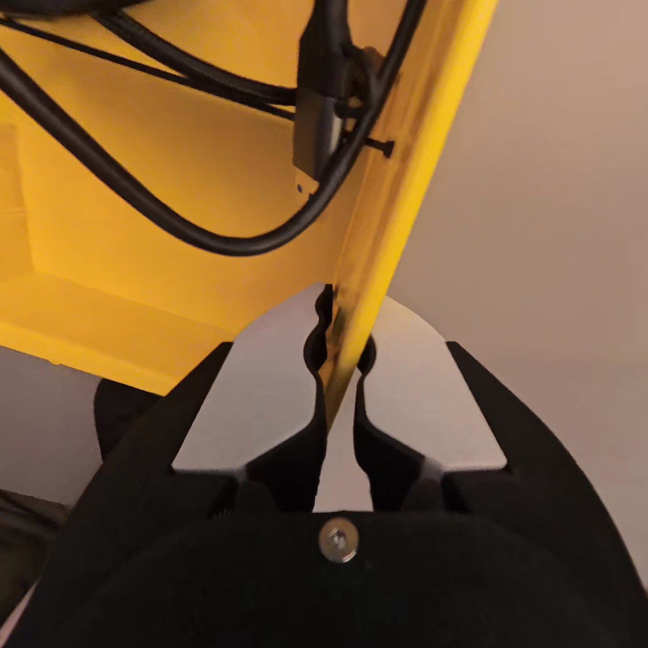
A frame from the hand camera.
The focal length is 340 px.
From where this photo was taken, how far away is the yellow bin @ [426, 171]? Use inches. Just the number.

3

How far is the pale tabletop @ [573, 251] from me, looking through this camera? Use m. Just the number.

0.16

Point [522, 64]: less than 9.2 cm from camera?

No

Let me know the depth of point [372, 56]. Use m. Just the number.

0.10

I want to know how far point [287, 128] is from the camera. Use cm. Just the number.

15

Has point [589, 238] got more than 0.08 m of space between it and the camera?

Yes

